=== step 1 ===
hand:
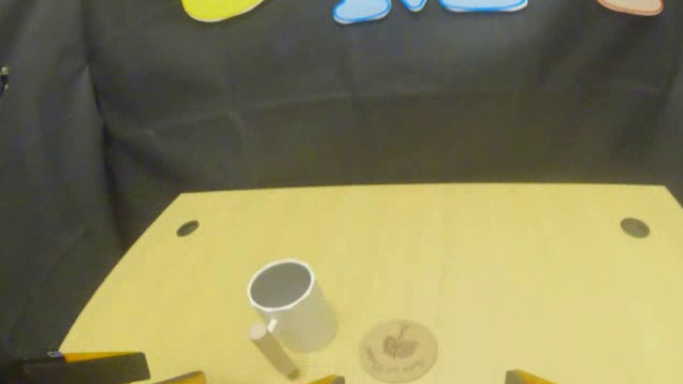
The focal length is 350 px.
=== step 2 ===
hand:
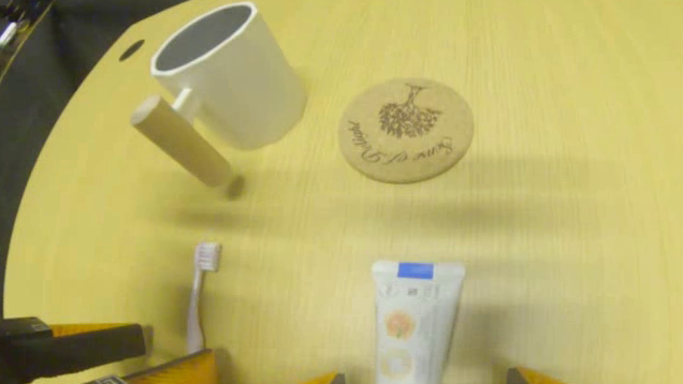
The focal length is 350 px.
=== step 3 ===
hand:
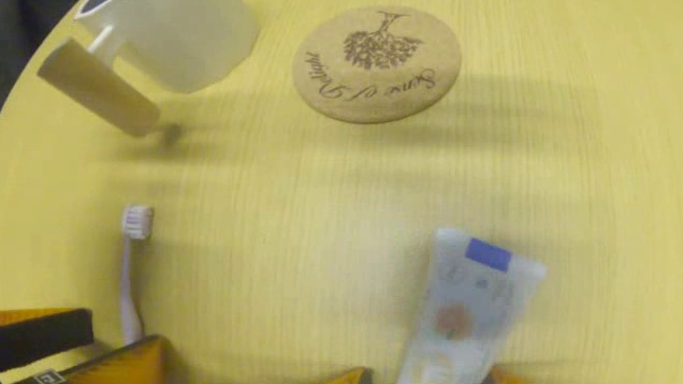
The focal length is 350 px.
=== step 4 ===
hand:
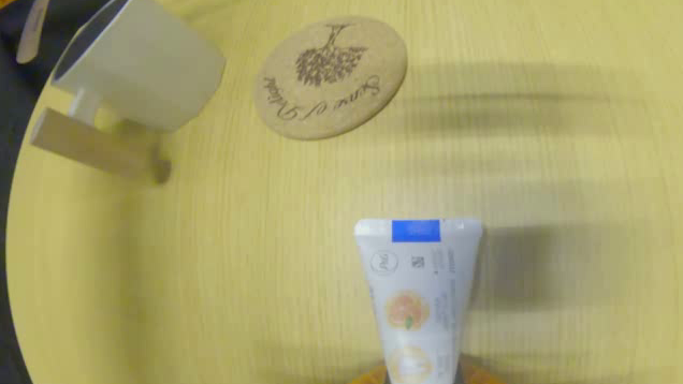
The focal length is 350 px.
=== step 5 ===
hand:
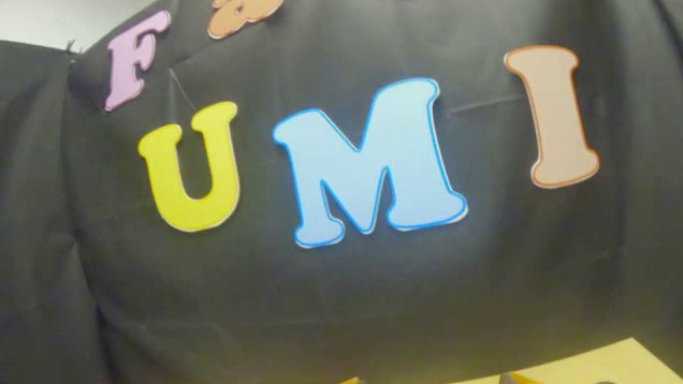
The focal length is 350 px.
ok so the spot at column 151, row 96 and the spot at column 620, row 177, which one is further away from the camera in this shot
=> the spot at column 151, row 96
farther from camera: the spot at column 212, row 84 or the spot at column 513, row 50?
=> I'd go with the spot at column 212, row 84.
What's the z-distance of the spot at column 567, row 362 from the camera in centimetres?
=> It's 50.9 cm away.
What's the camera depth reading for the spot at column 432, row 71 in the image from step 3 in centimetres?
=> 16.4 cm from the camera.
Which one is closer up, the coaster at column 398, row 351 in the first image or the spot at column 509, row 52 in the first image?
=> The coaster at column 398, row 351 in the first image sits closer.
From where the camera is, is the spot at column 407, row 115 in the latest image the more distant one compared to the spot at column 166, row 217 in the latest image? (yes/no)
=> no
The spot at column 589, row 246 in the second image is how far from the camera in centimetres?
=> 15.7 cm.
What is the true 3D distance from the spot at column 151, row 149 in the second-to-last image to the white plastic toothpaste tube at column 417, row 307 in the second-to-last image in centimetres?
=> ~22.3 cm
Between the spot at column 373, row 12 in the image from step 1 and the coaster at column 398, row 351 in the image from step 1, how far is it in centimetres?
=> ~66.7 cm
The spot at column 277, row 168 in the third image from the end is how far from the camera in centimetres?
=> It's roughly 16.9 cm from the lens.
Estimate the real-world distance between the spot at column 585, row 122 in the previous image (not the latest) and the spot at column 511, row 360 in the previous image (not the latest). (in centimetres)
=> About 13.3 cm.
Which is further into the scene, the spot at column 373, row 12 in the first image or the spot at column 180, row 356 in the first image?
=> The spot at column 373, row 12 in the first image is further away.
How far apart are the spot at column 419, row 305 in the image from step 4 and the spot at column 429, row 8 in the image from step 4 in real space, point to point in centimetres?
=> The distance is about 19.2 cm.
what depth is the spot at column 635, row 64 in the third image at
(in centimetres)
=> Roughly 14.6 cm.
